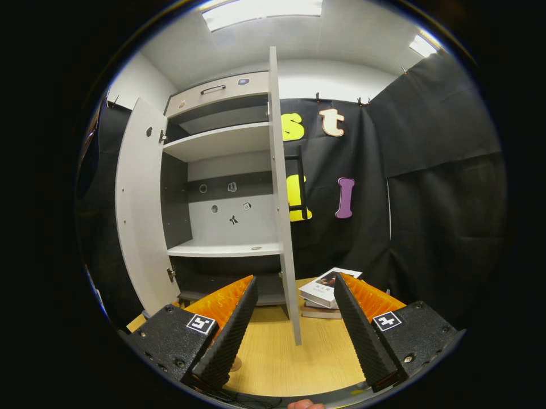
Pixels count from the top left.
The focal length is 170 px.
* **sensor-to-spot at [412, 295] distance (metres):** 0.64
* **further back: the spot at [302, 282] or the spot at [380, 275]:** spot at [380, 275]
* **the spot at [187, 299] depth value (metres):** 0.55
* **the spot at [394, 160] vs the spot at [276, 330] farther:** spot at [394, 160]
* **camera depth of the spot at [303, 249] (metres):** 1.01
